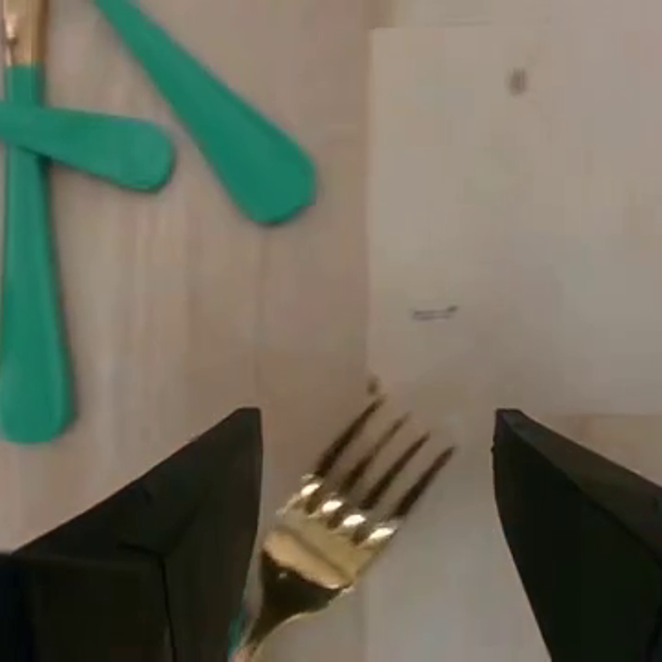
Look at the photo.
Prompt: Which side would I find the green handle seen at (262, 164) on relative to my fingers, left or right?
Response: With respect to the fingers, the green handle seen at (262, 164) is located on the left.

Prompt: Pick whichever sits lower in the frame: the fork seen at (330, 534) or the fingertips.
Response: In the frame, the fork seen at (330, 534) appears lower than the fingertips.

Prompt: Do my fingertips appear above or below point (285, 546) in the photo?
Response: In the photo, the fingertips are above point (285, 546).

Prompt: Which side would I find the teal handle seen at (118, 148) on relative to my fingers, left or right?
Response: With respect to the fingers, the teal handle seen at (118, 148) is located on the left.

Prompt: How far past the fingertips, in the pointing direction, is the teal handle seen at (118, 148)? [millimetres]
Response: In the gripper's forward direction, the gap from the tips to the teal handle seen at (118, 148) measures 69 mm.

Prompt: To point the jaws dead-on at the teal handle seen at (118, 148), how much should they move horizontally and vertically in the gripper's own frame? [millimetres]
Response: To line the gripper up with the teal handle seen at (118, 148) in its own frame, it should move 64 mm to the left and 47 mm up.

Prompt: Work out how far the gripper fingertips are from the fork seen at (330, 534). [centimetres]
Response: Distance from the claw tips to the fork seen at (330, 534) is estimated at 5.2 cm.

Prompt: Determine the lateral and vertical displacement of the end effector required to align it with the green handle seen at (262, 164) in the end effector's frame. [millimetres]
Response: The in-plane displacement from the gripper axis to the green handle seen at (262, 164) amounts to 26 mm to the left and 43 mm up.

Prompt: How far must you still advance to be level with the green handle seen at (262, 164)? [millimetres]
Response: Depth-wise, along the approach, the green handle seen at (262, 164) lies in front of the fingers by 64 mm.

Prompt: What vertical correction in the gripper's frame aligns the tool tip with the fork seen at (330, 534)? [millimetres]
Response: The TCP, moving up or down in the end effector's frame to center on the fork seen at (330, 534), needs to go 44 mm down.

